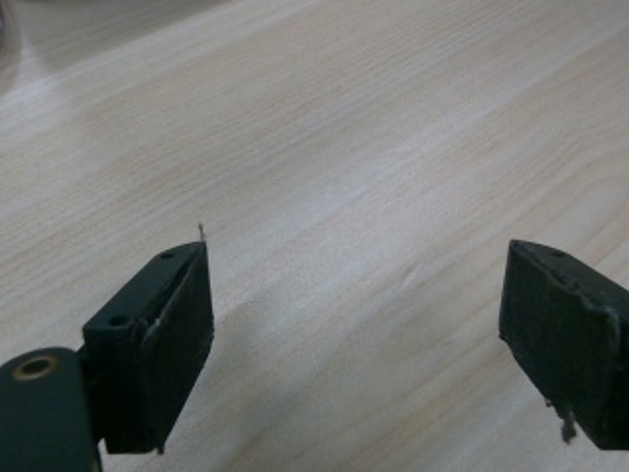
From where the picture was taken, point (246, 128) is about 14.7 cm away.
When point (590, 248) and point (496, 117) are compared by camera distance, the farther is point (496, 117).
The z-distance from the camera to point (626, 286) is 12.6 cm.
Between point (582, 406) and point (272, 284), the greater distance from the camera belongs to point (272, 284).
The vector from point (626, 286) to point (496, 117) has a length of 7.0 cm.
Measured point to point, point (272, 284) and point (492, 394) are 6.8 cm apart.
